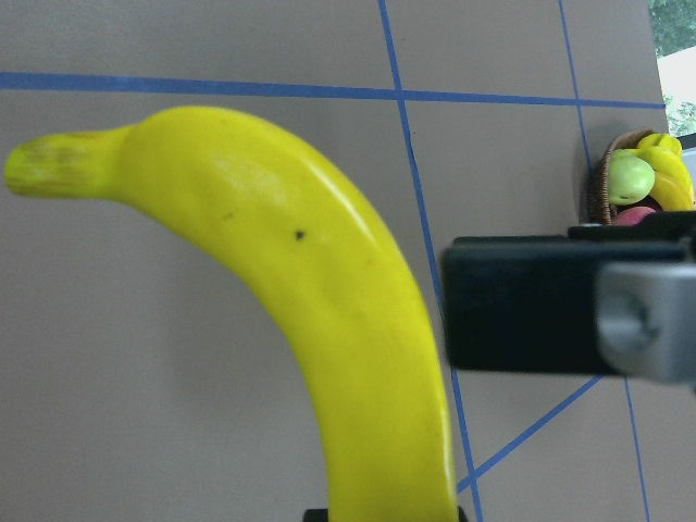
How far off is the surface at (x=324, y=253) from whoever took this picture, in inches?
It's about 4.6 in away.
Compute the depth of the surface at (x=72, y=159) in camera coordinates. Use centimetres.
Somewhere near 13.4 cm.
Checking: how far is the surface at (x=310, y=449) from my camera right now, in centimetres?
The depth is 39.7 cm.
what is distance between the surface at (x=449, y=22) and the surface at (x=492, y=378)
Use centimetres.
About 40.0 cm apart.
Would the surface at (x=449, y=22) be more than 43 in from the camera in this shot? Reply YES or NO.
NO.
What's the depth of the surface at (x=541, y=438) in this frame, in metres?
I'd estimate 0.614 m.
